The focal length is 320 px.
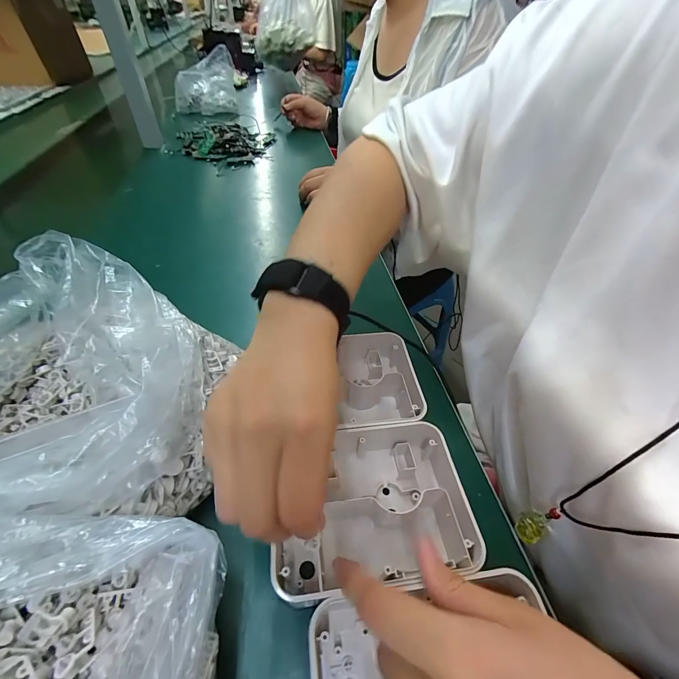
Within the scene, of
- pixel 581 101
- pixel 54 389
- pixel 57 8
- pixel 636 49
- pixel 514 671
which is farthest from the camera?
pixel 57 8

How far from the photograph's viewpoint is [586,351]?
16.6 cm

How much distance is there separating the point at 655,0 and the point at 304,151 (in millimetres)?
861

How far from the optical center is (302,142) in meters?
0.892

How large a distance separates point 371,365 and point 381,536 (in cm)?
15.5

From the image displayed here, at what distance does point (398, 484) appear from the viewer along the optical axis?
254 mm

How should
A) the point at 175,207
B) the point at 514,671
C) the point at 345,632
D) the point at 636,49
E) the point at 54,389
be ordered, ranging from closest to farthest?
the point at 514,671 < the point at 636,49 < the point at 345,632 < the point at 54,389 < the point at 175,207

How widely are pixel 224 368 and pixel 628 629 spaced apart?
293 mm

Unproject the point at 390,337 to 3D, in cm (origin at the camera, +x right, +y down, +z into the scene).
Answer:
(5.0, -0.2, 31.9)

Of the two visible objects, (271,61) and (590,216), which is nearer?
(590,216)

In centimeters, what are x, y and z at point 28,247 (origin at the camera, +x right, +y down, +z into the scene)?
(-27.3, -8.1, 28.5)

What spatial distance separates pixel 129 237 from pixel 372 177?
0.772 meters

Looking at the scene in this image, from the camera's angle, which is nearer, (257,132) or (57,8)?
(257,132)

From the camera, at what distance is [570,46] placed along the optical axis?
6.41 inches

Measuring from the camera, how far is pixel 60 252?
30.4 cm

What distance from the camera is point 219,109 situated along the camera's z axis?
960 mm

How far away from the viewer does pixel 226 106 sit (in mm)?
974

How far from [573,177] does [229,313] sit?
3.179 ft

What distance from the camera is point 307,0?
152.7 cm

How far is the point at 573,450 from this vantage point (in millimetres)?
179

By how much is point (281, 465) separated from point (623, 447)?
0.162 m

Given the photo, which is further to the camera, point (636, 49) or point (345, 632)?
point (345, 632)

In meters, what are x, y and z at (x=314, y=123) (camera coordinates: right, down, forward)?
(-0.072, -0.628, 0.944)
